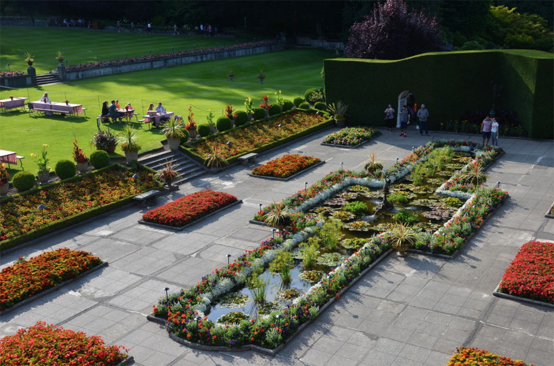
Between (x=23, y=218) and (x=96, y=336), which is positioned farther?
(x=23, y=218)

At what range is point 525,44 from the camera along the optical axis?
61.4 metres

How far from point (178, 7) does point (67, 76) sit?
3338 centimetres

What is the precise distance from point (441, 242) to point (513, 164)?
34.6ft

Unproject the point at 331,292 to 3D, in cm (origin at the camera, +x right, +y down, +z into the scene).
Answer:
(141, 284, 1491)

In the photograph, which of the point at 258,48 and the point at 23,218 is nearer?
the point at 23,218

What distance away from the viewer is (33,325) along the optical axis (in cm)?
1410

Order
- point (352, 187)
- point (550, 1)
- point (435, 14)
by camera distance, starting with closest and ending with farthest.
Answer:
point (352, 187) → point (435, 14) → point (550, 1)

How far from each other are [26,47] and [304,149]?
3983 cm

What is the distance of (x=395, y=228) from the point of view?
17938 mm

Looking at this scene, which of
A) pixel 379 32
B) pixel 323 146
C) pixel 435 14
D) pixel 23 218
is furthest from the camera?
pixel 435 14

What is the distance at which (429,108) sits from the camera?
3259 cm

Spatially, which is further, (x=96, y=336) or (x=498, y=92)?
(x=498, y=92)

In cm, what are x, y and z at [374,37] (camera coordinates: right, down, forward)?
(625, -931, 3691)

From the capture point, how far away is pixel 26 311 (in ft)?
48.5

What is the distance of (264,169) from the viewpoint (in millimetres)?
25656

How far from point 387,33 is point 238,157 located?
15.3 m

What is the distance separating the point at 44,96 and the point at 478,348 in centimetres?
2861

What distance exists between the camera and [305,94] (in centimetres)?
3722

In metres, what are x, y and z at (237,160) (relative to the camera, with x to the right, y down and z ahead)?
(-1.88, -1.05, 27.41)

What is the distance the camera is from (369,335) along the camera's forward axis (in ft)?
43.1

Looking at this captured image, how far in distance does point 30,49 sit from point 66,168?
3921cm

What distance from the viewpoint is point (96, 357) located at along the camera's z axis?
1209 cm
